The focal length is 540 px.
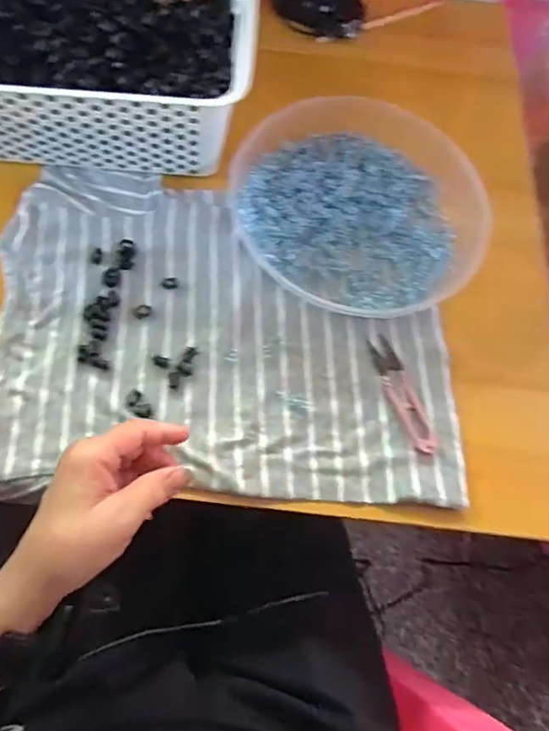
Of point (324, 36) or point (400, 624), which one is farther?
point (400, 624)

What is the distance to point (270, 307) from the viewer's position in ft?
1.565

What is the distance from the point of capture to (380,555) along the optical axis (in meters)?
0.969

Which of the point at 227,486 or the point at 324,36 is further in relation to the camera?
the point at 324,36

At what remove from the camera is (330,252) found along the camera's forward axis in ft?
1.617

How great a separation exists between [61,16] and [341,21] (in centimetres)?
30.5

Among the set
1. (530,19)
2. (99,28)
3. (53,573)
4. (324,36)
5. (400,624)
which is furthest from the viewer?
(400,624)

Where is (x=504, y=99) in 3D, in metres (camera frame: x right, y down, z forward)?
(0.271, -0.322, 0.662)

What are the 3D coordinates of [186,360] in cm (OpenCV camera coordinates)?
(-7.6, -0.6, 45.0)

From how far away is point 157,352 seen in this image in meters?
0.447

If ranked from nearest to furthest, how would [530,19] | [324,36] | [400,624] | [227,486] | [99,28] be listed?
[227,486]
[99,28]
[324,36]
[530,19]
[400,624]

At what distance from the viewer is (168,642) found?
18.34 inches

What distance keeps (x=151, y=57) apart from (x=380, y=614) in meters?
0.877

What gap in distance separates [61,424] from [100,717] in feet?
0.733

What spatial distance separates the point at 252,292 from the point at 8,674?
1.073 feet

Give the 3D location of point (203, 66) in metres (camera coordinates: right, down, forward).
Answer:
(-0.068, -0.283, 0.478)

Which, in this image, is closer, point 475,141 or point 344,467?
point 344,467

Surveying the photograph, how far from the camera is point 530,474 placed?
51.4 centimetres

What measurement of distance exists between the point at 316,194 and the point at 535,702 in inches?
35.38

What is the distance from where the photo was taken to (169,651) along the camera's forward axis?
1.522 ft

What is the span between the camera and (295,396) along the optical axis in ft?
1.506

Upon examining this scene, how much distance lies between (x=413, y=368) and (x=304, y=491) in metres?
0.143

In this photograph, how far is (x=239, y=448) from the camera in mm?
441
